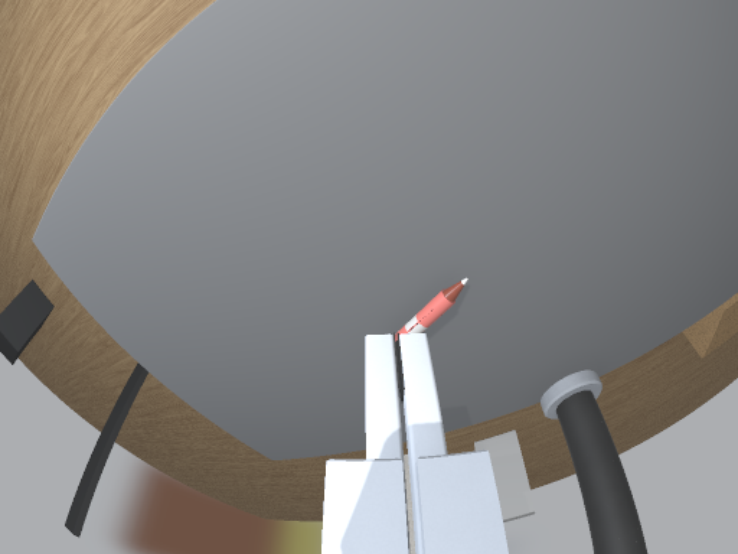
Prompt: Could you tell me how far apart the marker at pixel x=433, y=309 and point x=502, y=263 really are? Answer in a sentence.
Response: The distance is about 6.7 cm.

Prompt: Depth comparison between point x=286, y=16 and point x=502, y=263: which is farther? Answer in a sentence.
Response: That's point x=502, y=263.

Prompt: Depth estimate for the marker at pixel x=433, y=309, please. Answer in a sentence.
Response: The depth is 24.4 cm.

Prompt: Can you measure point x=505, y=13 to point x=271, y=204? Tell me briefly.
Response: About 20.0 cm, straight-line.

